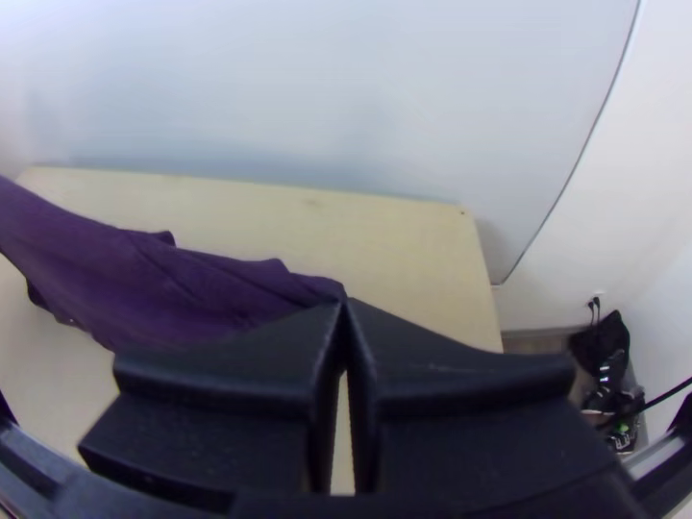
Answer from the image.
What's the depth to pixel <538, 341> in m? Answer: 1.328 meters
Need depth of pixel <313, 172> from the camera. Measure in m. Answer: 0.664 meters
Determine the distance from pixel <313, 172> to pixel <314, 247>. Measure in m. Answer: 0.207 meters
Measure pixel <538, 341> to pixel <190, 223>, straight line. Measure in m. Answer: 1.486 meters
